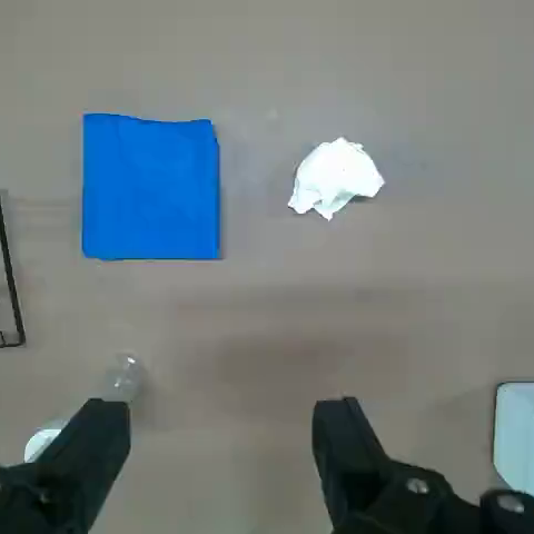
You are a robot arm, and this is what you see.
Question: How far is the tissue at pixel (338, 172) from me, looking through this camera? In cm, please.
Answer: 55.2 centimetres

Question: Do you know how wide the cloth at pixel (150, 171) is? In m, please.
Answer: 0.176 metres

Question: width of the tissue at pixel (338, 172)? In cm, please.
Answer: 8.4 centimetres

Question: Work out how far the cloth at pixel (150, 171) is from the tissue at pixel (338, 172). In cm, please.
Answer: 24.5 centimetres

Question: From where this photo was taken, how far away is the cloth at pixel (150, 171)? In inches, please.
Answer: 22.2 inches

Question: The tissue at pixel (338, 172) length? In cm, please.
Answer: 12.2 centimetres

